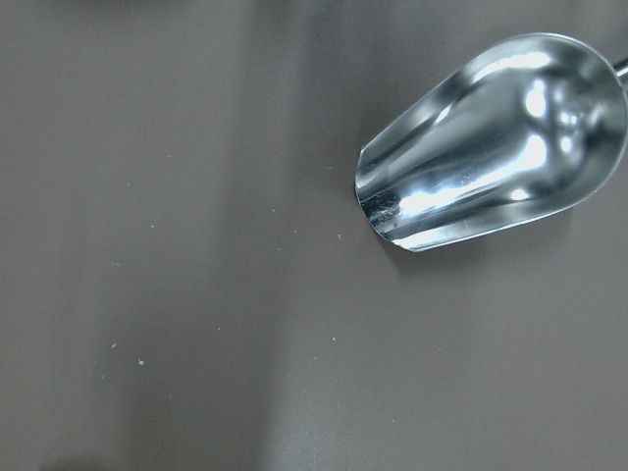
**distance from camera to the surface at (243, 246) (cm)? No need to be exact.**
28 cm

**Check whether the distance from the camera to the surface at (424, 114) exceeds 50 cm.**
nope

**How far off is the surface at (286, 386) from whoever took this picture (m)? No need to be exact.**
0.28 m

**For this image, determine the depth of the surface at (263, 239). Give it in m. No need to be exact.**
0.28 m

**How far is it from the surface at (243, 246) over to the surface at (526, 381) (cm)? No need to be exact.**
20 cm

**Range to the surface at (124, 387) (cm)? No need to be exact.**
28 cm

